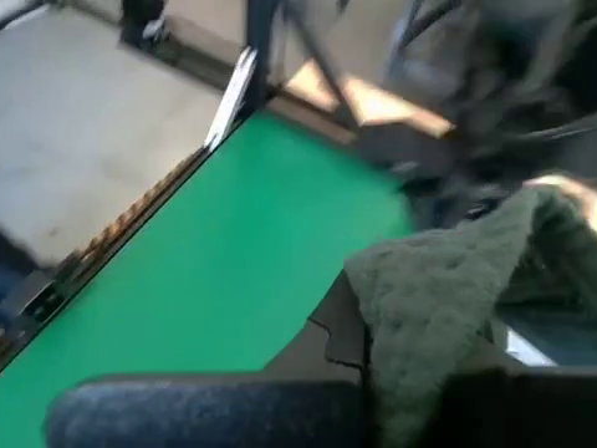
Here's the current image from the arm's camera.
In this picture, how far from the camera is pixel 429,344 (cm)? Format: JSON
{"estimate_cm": 6.4}
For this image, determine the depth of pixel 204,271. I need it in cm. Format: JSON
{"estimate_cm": 53.3}
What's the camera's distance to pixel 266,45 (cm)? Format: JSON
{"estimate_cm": 60.0}
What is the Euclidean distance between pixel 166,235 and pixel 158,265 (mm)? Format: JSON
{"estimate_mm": 46}
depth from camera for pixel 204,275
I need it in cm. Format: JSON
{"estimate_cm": 53.0}
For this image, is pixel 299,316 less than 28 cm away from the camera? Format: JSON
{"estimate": false}
